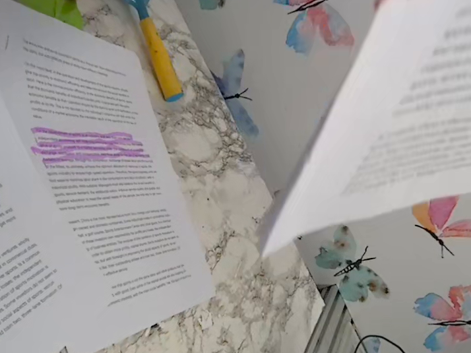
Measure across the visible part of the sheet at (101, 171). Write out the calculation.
Physical size ≈ 30.1 cm
Opposite edges: (60, 21), (144, 329)
Size in pixels = √((144 − 60)² + (329 − 21)²) = 319 px
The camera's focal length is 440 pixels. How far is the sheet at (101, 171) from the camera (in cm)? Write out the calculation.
Depth = focal length × physical size ÷ size in pixels = 440 × 30.1 ÷ 319 = 41.5 cm
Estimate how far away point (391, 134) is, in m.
0.14
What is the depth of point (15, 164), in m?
0.38
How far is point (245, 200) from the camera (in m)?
0.68
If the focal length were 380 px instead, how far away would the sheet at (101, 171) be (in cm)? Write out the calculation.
Depth = focal length × physical size ÷ size in pixels = 380 × 30.1 ÷ 319 = 35.9 cm
